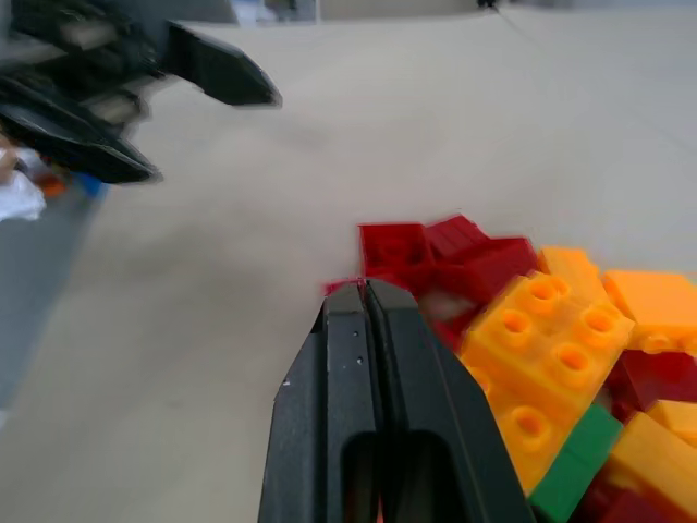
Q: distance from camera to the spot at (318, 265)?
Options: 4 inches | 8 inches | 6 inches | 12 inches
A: 8 inches
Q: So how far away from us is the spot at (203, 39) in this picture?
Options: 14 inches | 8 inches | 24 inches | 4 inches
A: 8 inches
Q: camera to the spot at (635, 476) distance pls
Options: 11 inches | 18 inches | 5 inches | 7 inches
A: 5 inches
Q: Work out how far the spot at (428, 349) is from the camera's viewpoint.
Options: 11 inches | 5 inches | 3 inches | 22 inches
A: 3 inches
